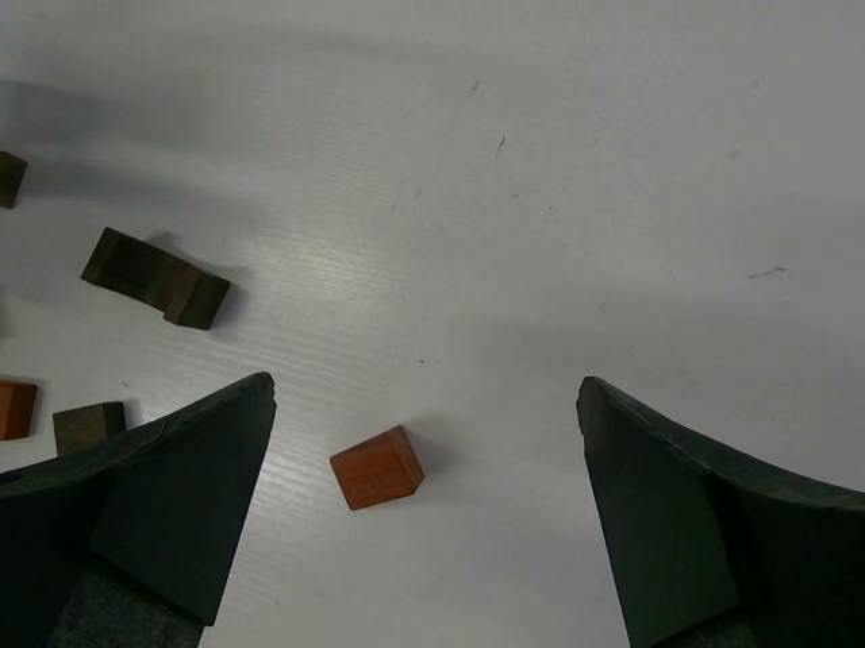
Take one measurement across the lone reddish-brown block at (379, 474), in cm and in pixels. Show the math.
Physical span ≈ 3.0 cm
Edge pixels: (365, 441), (391, 500)
Apparent span = sqrt((391 - 365)^2 + (500 - 441)^2) = 64 px
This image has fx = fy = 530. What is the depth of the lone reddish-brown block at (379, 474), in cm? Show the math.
Distance = focal length * physical span / apparent span = 530 * 3.0 / 64 = 24.8 cm
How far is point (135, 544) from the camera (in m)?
0.084
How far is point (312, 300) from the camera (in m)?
0.282
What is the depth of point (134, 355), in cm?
28.7
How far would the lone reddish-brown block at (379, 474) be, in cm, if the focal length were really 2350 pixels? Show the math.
Distance = focal length * physical span / apparent span = 2350 * 3.0 / 64 = 110.2 cm
